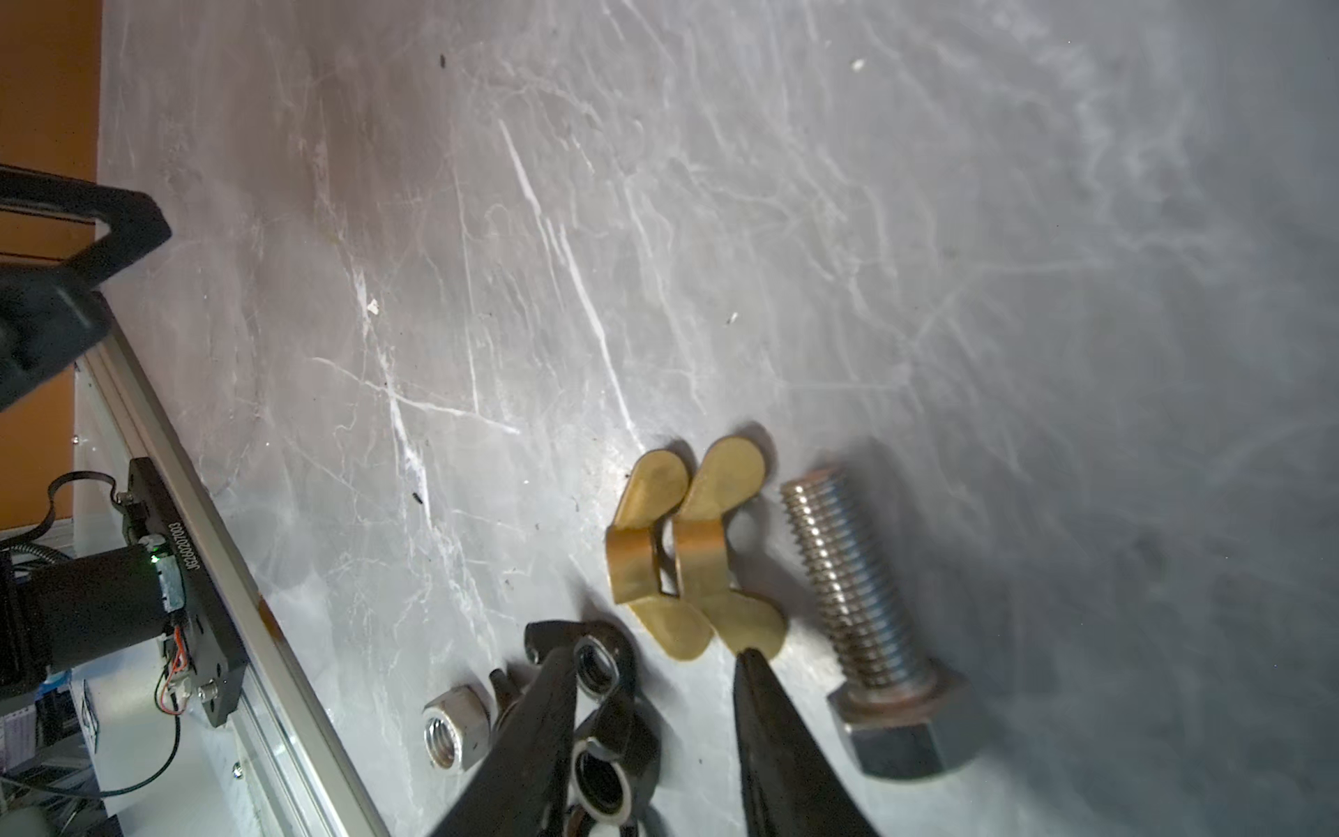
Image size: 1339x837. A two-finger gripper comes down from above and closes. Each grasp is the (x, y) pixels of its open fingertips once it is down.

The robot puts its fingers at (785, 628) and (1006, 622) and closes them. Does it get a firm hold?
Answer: Yes

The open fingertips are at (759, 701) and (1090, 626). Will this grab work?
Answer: Yes

